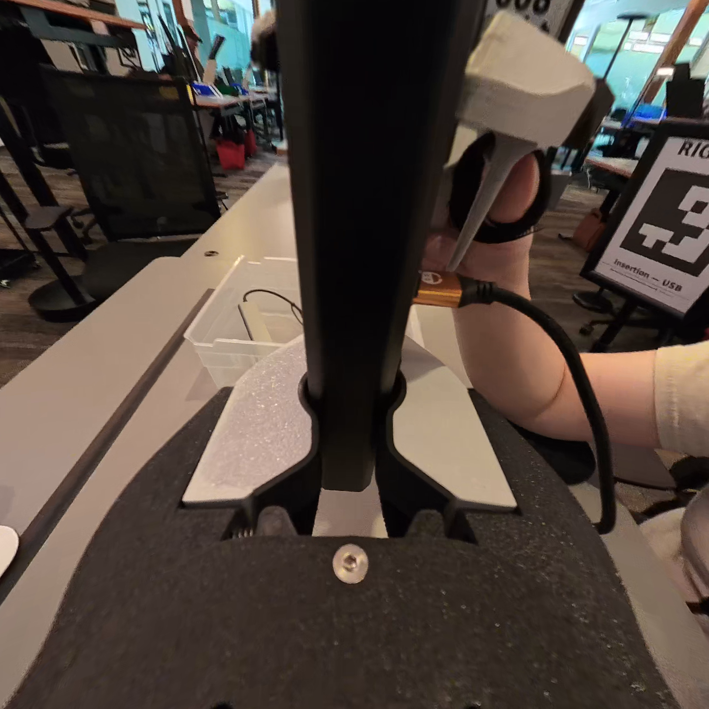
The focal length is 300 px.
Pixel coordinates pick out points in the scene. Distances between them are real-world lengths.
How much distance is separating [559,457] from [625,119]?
249.36 inches

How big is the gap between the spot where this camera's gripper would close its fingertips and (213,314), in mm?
309

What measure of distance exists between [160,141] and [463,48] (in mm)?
1602

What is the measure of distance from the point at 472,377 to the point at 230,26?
745.1 centimetres

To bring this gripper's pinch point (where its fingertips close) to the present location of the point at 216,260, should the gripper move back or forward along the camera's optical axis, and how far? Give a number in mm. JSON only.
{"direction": "forward", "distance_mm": 601}

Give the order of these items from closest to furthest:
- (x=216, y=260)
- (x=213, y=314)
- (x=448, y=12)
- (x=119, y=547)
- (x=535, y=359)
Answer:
(x=448, y=12), (x=119, y=547), (x=535, y=359), (x=213, y=314), (x=216, y=260)

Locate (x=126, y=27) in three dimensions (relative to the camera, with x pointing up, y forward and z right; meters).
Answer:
(2.142, 1.951, -1.498)

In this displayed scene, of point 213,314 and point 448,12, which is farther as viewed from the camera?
point 213,314

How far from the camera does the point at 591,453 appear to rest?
35.8cm

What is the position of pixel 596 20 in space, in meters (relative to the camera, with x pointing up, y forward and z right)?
(5.187, 4.624, 3.763)

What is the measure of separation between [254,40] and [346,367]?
0.238 feet

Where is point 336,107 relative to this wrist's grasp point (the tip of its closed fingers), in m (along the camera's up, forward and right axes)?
(0.023, -0.106, -0.001)

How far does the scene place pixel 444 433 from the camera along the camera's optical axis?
78mm

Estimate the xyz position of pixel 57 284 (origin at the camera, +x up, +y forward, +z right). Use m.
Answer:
(0.385, 1.638, -1.633)

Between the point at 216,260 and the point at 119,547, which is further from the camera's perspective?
the point at 216,260

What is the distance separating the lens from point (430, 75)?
0.119 feet

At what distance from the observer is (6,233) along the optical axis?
88.57 inches

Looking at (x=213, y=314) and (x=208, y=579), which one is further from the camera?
(x=213, y=314)

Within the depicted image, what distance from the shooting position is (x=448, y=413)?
8.5 cm

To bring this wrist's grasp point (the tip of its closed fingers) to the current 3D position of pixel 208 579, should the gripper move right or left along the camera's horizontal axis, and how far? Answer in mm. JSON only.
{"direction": "left", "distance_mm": 22}

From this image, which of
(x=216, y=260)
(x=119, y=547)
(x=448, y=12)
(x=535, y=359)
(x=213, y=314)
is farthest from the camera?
(x=216, y=260)

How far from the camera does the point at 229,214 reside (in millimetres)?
984

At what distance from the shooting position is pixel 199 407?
1.253 ft

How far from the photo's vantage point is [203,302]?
1.817 feet

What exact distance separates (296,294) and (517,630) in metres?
0.508

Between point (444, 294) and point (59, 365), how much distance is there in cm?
54.8

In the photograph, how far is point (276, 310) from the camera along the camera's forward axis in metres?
0.532
